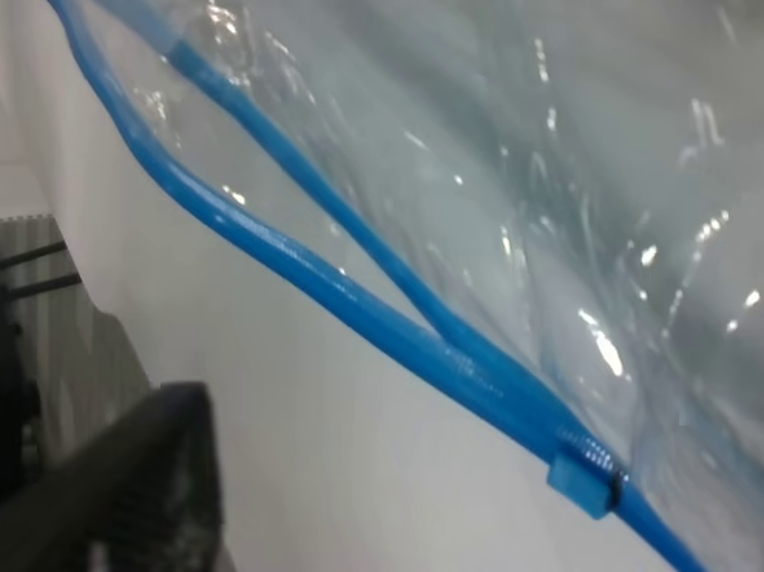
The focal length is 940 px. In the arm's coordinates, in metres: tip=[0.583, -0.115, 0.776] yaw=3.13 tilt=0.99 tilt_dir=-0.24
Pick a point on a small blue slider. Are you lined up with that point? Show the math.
Small blue slider: pixel (582, 483)
Spot straight below the gripper: (743, 363)
Gap right in the image ≈ -0.009 m
Gap up in the image ≈ -0.017 m
Image right, in the arm's axes = (cos(yaw), sin(yaw)) = (cos(3.13), sin(3.13)) = (-1.000, 0.012)
Image up, in the arm's axes = (-sin(yaw), cos(yaw)) = (-0.012, -1.000)
Move = gap right · image right + gap up · image up = -0.009 · (-1.000, 0.012) + (-0.017) · (-0.012, -1.000) = (0.009, 0.017) m
Target = tip + move = (0.583, -0.115) + (0.009, 0.017) = (0.592, -0.098) m
Length of the move = √(0.009² + 0.017²) = 0.019 m
Lined up (within 0.02 m)? 0.019 < 0.02, so yes
